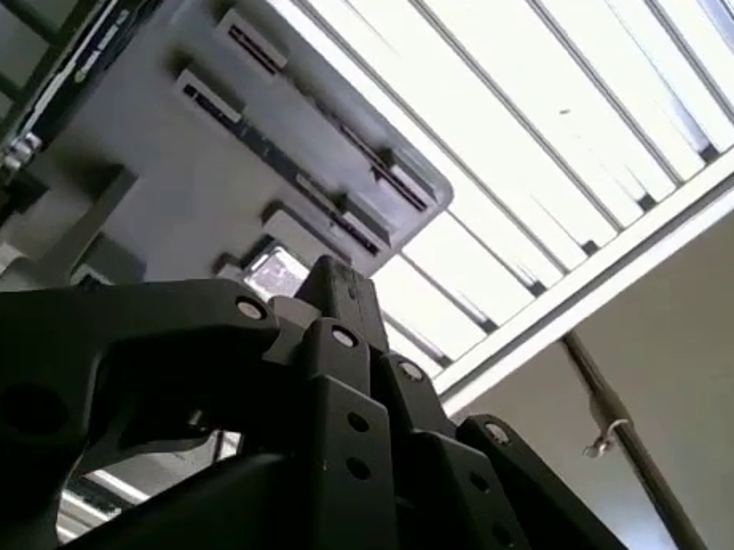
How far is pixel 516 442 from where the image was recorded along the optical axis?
11.7 centimetres

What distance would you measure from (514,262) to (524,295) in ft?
0.086

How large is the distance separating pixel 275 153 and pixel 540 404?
4.248 ft

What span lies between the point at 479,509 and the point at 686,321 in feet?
4.683

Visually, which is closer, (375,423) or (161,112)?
(375,423)

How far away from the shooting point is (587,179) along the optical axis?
38.0 centimetres

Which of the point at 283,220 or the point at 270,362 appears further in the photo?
the point at 283,220

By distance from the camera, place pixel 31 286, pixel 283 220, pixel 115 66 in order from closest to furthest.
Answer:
pixel 31 286 → pixel 115 66 → pixel 283 220

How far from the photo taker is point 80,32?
0.248 m

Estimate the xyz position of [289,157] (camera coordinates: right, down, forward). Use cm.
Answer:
(-4.3, -6.5, 35.2)

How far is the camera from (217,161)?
350mm

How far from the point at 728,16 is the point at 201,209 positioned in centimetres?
29.3

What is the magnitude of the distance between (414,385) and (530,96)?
0.272m

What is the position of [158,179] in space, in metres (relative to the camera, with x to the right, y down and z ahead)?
(-0.118, -0.054, 0.353)

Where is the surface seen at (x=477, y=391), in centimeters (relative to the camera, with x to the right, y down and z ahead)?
(7.7, 8.2, 44.9)

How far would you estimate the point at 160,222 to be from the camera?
365 mm

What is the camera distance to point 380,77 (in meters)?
0.343

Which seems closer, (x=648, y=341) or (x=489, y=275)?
(x=489, y=275)

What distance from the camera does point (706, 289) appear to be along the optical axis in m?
1.325

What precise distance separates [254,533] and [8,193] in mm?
323

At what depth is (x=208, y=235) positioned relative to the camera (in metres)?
0.371

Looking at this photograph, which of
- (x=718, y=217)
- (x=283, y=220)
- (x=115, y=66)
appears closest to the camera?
(x=115, y=66)

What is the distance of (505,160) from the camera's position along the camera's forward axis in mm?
370
